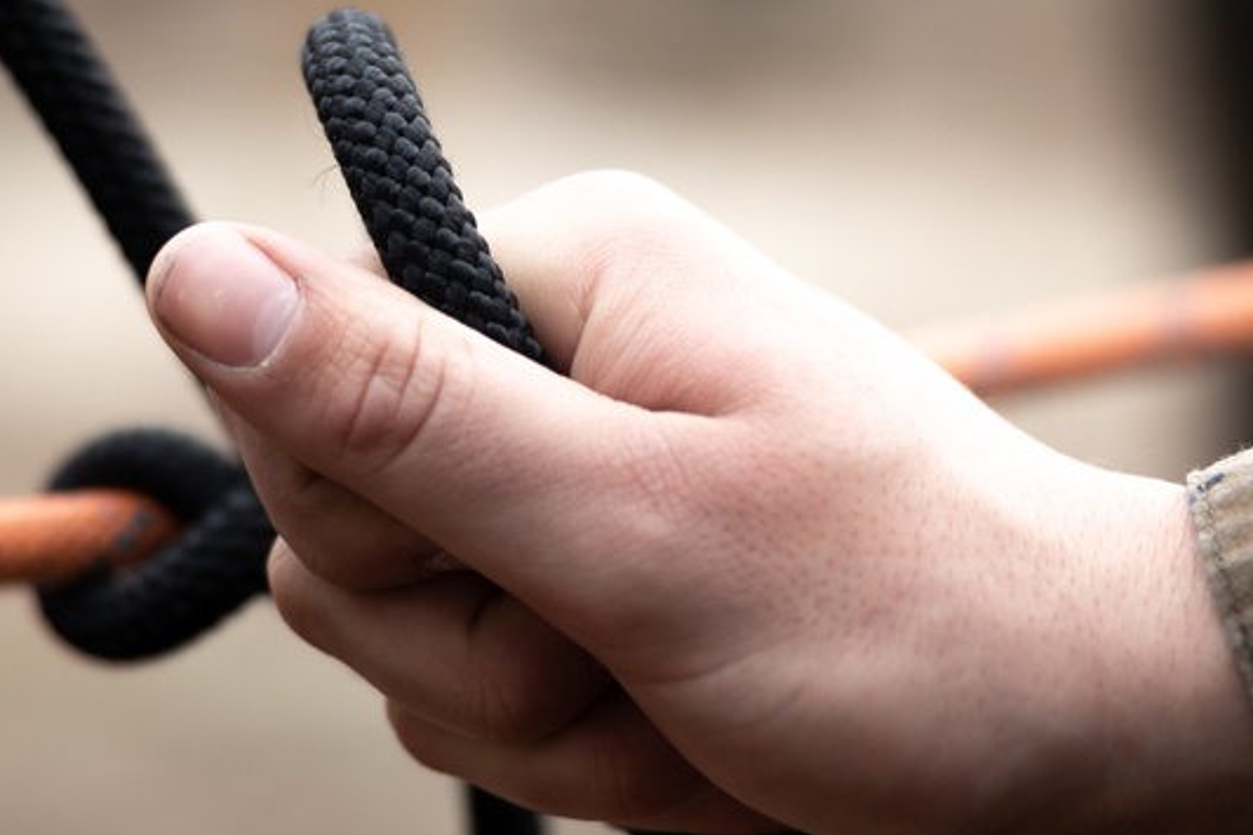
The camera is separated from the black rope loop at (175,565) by 44.3 cm.
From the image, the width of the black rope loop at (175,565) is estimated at 3.2 cm.
